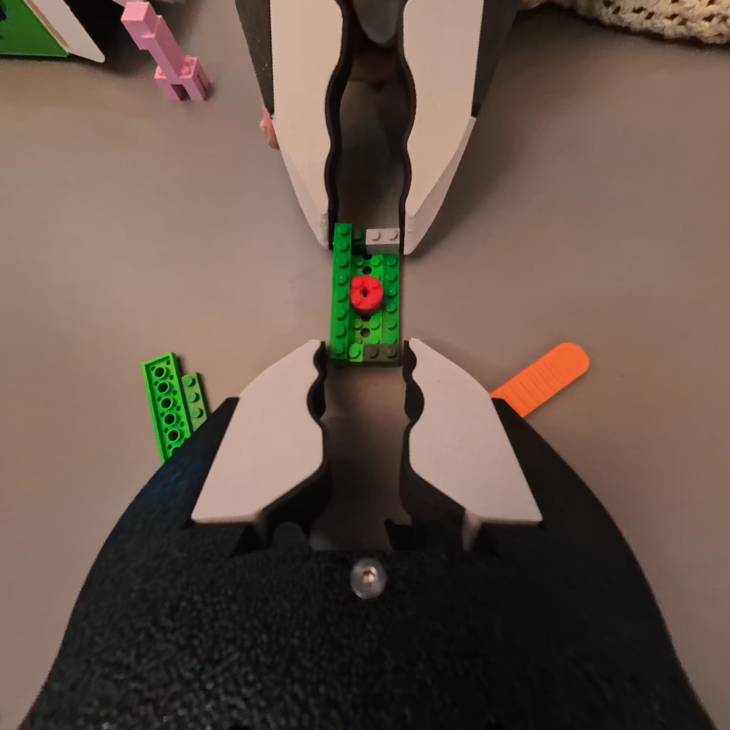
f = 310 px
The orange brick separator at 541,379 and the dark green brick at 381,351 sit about 7.1 centimeters from each other.
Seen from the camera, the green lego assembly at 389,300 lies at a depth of 14.8 centimeters.
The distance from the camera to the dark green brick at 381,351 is 13.4 centimeters.
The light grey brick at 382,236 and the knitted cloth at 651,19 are 19.6 centimeters apart.
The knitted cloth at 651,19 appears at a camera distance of 16.7 centimeters.
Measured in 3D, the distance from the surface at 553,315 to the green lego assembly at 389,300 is 7.8 centimeters.
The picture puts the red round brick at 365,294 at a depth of 14.5 centimeters.
